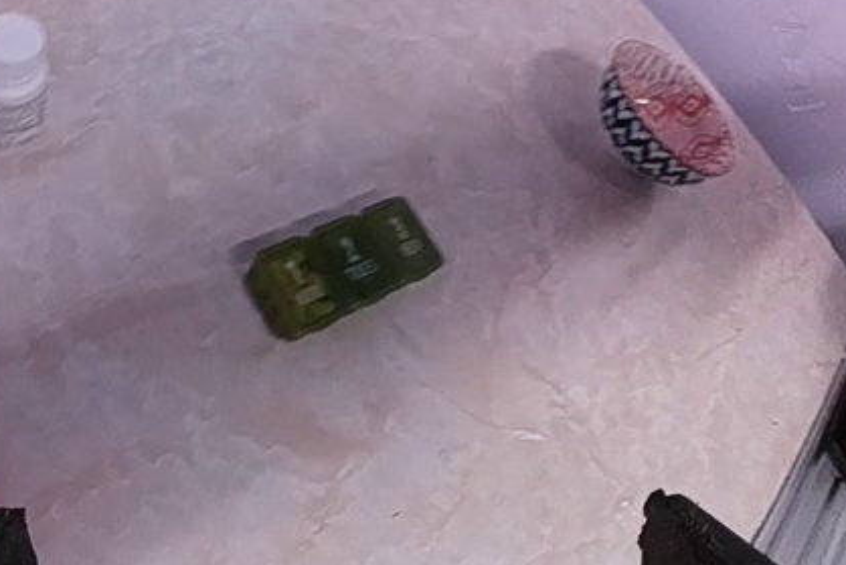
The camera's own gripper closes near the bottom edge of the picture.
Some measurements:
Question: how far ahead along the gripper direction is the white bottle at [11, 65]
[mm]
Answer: 195

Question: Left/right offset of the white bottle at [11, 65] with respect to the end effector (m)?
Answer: 0.126 to the left

